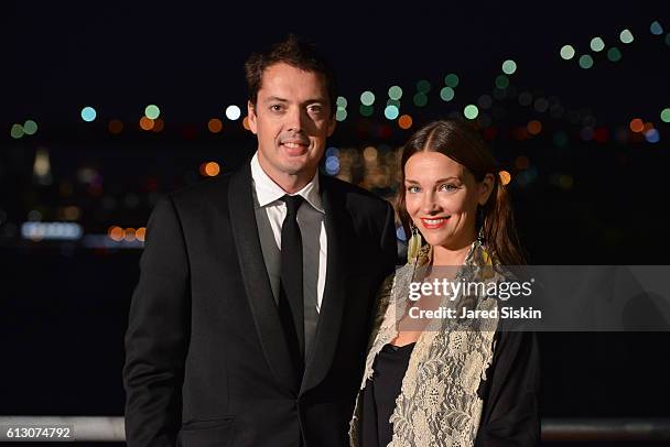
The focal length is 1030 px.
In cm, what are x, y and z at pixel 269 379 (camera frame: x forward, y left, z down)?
(277, 18, 42)

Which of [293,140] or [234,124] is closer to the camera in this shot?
[293,140]

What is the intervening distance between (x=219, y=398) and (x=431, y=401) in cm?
58

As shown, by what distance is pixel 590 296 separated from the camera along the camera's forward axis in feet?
27.4

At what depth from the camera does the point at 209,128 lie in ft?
140

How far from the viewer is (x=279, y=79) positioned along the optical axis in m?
2.84

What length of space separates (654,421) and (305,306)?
4.21 ft

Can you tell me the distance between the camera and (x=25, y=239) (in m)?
73.7

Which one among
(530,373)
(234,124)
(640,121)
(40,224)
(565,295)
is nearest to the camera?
(530,373)

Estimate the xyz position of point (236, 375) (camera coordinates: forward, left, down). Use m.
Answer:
(2.80, 0.27, 0.41)

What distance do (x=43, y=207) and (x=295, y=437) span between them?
226 ft

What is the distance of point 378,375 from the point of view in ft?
9.28

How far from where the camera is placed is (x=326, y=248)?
2.91m

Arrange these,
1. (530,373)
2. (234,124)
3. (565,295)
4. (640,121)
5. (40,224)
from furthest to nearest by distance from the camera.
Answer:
(40,224) > (640,121) > (234,124) > (565,295) > (530,373)

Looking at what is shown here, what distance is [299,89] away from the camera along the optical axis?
9.32 feet

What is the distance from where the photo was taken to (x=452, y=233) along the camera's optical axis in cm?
286

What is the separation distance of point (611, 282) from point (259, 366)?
16.0m

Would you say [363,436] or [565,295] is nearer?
[363,436]

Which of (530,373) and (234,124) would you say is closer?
(530,373)

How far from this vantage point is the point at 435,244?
2895 millimetres

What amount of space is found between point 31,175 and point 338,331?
63888 millimetres

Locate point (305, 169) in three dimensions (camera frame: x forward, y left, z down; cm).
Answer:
(287, 8, -15)

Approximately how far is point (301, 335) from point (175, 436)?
48cm
